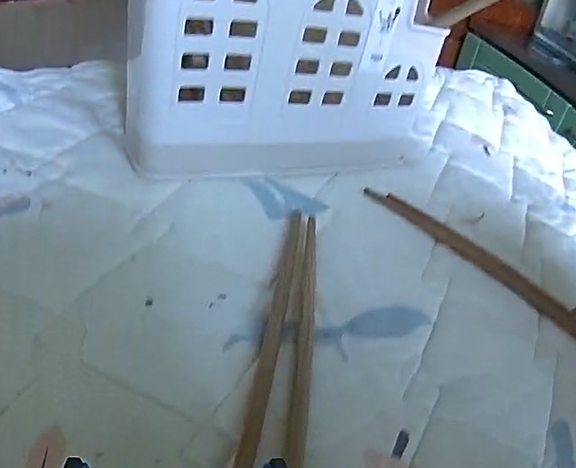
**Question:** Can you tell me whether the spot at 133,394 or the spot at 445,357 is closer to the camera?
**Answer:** spot at 133,394

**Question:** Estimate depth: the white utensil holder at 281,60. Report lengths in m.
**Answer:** 0.262

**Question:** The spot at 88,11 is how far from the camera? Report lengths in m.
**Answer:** 3.031

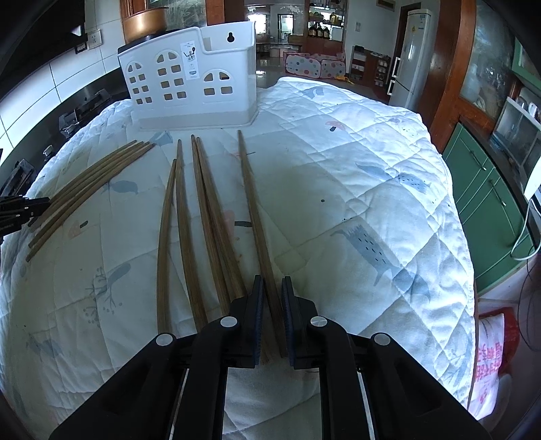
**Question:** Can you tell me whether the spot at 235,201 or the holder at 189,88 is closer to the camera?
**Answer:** spot at 235,201

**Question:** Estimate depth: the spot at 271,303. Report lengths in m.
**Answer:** 0.116

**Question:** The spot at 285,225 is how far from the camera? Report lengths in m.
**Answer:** 0.155

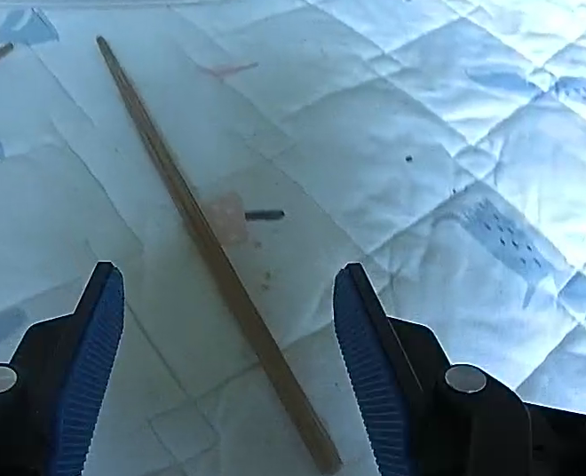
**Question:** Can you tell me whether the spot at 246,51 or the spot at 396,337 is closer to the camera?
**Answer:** spot at 396,337

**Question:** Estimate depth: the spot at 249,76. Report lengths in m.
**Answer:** 0.257

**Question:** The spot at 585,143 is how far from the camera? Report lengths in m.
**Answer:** 0.235

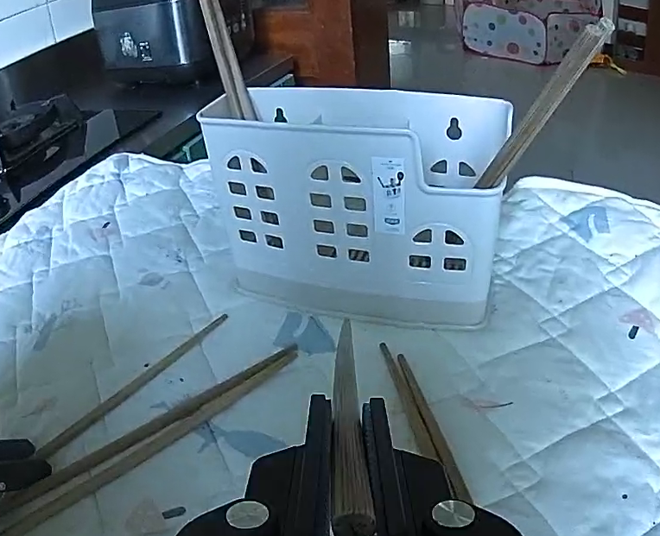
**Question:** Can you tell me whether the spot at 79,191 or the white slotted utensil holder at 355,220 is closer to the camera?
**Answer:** white slotted utensil holder at 355,220

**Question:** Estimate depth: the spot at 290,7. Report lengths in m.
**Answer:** 1.073

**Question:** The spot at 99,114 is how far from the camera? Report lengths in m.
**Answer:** 0.906

